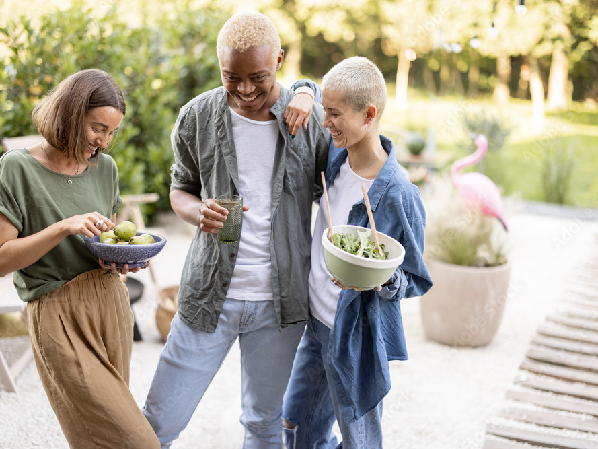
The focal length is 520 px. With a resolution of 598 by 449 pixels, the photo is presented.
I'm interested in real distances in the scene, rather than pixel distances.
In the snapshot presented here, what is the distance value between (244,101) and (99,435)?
1134 mm

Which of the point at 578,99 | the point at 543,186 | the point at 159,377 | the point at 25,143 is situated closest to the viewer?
the point at 159,377

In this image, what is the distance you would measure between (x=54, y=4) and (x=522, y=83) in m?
12.2

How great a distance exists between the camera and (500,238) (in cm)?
383

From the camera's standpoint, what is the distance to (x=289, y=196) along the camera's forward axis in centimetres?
185

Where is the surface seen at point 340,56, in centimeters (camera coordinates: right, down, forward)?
(159, -637, 1988)

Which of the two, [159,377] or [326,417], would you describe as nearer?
[159,377]

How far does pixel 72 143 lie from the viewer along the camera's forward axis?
1.59 m

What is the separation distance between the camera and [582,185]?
26.6ft

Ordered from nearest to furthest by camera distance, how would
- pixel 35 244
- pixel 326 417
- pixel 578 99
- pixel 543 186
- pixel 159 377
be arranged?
pixel 35 244
pixel 159 377
pixel 326 417
pixel 543 186
pixel 578 99

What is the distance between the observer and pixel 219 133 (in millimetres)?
1800

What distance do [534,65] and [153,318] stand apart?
1132cm

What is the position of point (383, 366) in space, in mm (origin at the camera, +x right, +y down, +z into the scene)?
(286, 479, 1768)

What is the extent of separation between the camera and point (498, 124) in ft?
25.8

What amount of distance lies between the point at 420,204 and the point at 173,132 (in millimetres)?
917

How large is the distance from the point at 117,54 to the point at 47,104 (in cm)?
340

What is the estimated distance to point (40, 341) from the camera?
159 cm

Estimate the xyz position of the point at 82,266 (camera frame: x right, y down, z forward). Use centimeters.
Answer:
(-70, 14, 169)

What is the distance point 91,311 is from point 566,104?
40.4 ft

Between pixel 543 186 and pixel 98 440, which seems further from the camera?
pixel 543 186

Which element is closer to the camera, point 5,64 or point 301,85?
point 301,85

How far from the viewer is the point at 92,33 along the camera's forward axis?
5.08 m

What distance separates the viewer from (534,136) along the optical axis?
12.2m
